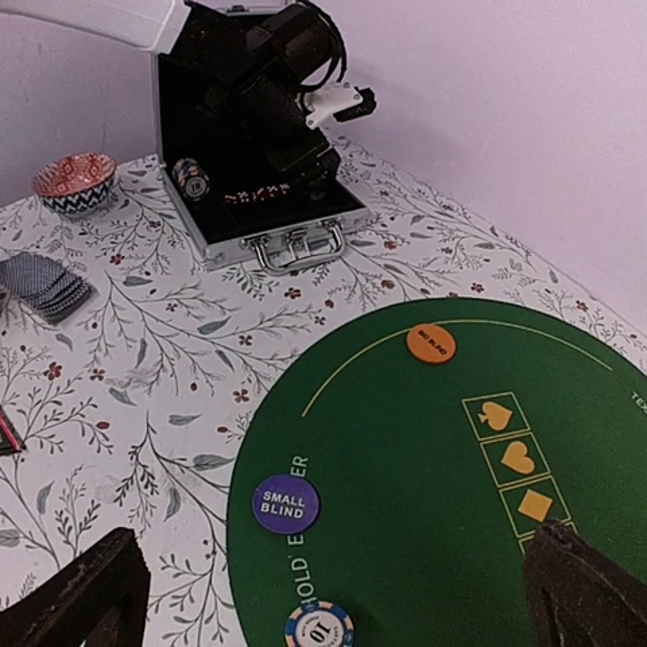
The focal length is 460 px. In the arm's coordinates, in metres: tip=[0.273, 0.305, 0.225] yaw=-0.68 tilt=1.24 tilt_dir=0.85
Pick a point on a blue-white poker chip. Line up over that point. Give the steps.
Blue-white poker chip: pixel (320, 623)
Where the gripper would land: (298, 644)
Error right in the picture ≈ 0.012 m
Error up in the picture ≈ 0.011 m
Picture right, in the arm's axes = (cos(yaw), sin(yaw)) = (cos(-0.68), sin(-0.68)) = (0.778, -0.629)
Picture up, in the arm's axes = (-sin(yaw), cos(yaw)) = (0.629, 0.778)
Move = error right · picture right + error up · picture up = 0.012 · (0.778, -0.629) + 0.011 · (0.629, 0.778) = (0.016, 0.001) m
Goal = tip + move = (0.273, 0.305) + (0.016, 0.001) = (0.289, 0.306) m
Distance to move = √(0.016² + 0.001²) = 0.016 m
Lined up to begin with (within 0.02 m)? 0.016 < 0.02, so yes
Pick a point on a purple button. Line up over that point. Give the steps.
Purple button: pixel (283, 499)
Where the gripper would land: (298, 644)
Error right in the picture ≈ -0.012 m
Error up in the picture ≈ 0.104 m
Picture right, in the arm's axes = (cos(yaw), sin(yaw)) = (cos(-0.68), sin(-0.68)) = (0.778, -0.629)
Picture up, in the arm's axes = (-sin(yaw), cos(yaw)) = (0.629, 0.778)
Move = error right · picture right + error up · picture up = -0.012 · (0.778, -0.629) + 0.104 · (0.629, 0.778) = (0.056, 0.088) m
Goal = tip + move = (0.273, 0.305) + (0.056, 0.088) = (0.329, 0.393) m
Distance to move = √(0.056² + 0.088²) = 0.104 m
Lined up to begin with (within 0.02 m)? 0.104 ≥ 0.02, so no
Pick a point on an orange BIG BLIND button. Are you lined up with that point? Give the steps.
Orange BIG BLIND button: pixel (430, 343)
Where the gripper would land: (298, 644)
Error right in the picture ≈ 0.121 m
Error up in the picture ≈ 0.265 m
Picture right, in the arm's axes = (cos(yaw), sin(yaw)) = (cos(-0.68), sin(-0.68)) = (0.778, -0.629)
Picture up, in the arm's axes = (-sin(yaw), cos(yaw)) = (0.629, 0.778)
Move = error right · picture right + error up · picture up = 0.121 · (0.778, -0.629) + 0.265 · (0.629, 0.778) = (0.261, 0.130) m
Goal = tip + move = (0.273, 0.305) + (0.261, 0.130) = (0.534, 0.435) m
Distance to move = √(0.261² + 0.130²) = 0.292 m
Lined up (within 0.02 m)? 0.292 ≥ 0.02, so no
